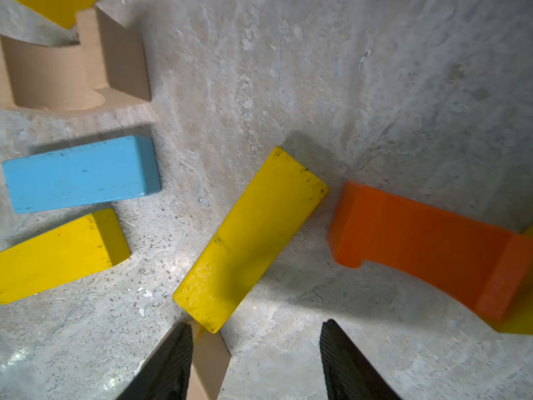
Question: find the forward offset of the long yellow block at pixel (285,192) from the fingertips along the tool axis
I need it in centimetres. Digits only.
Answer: 3.0

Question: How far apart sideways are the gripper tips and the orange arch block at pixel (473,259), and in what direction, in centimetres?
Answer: right 8.3

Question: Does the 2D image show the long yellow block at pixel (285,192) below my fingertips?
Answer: no

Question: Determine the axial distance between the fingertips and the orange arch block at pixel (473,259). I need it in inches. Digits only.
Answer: 0.2

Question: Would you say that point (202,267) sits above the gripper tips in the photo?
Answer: yes

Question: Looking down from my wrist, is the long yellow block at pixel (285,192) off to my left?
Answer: no

